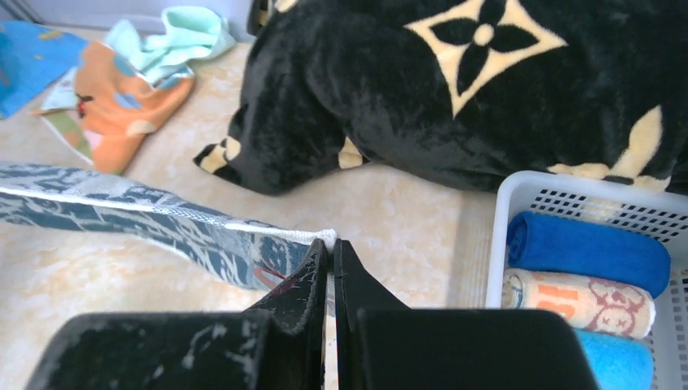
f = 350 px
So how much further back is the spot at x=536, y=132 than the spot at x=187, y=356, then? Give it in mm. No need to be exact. 334
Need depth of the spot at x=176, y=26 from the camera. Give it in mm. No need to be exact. 633
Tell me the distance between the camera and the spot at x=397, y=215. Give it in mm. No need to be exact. 495
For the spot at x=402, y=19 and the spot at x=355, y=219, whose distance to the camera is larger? spot at x=355, y=219
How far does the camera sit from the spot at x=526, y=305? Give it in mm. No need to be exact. 362
